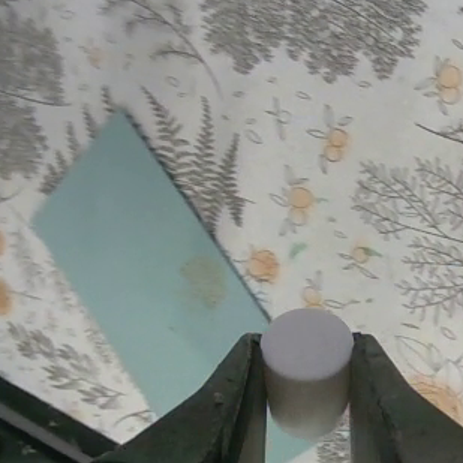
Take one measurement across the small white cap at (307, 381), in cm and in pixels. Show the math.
Actual size ≈ 2.7 cm
Edge pixels: (307, 309), (307, 438)
Apparent size = 438 - 309 = 129 px
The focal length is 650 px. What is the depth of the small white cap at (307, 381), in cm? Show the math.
Distance = focal length × actual size / apparent size = 650 × 2.7 / 129 = 13.6 cm
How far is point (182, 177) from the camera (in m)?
0.365
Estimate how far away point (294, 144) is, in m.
0.329
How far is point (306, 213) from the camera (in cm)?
33.3
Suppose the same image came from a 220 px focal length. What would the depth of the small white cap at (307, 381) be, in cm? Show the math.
Distance = focal length × actual size / apparent size = 220 × 2.7 / 129 = 4.6 cm
